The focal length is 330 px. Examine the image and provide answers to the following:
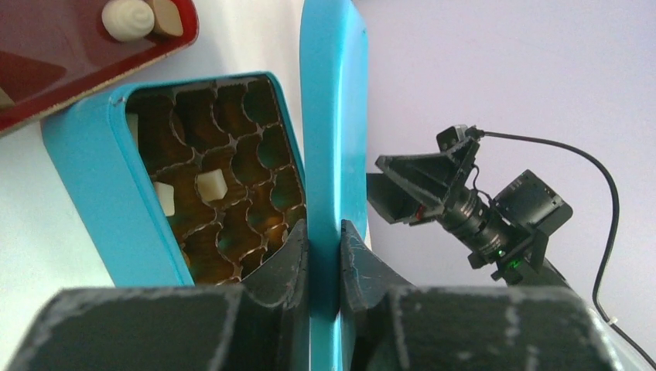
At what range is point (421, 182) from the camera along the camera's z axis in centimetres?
35.7

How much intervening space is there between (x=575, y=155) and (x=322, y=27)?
767 millimetres

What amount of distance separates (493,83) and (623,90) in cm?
23.0

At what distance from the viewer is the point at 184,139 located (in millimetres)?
254

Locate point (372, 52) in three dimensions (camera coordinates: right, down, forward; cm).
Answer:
(10.3, -32.3, 79.8)

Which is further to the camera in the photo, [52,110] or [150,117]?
[150,117]

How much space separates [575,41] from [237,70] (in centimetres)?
68.9

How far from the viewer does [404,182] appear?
1.158 ft

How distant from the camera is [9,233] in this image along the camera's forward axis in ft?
0.523

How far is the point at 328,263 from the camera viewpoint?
0.362 feet

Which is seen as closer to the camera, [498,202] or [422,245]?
[498,202]

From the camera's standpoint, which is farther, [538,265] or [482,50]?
[482,50]

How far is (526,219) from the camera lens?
1.287 ft

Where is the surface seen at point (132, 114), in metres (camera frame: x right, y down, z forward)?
(-0.128, -0.047, 0.214)

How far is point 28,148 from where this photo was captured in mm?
171

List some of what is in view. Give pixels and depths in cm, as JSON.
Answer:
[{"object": "teal box", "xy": [100, 192], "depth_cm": 18.0}, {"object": "red tray", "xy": [70, 55], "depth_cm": 19.6}, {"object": "grid insert", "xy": [203, 151], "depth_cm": 26.0}]

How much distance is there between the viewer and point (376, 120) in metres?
0.803
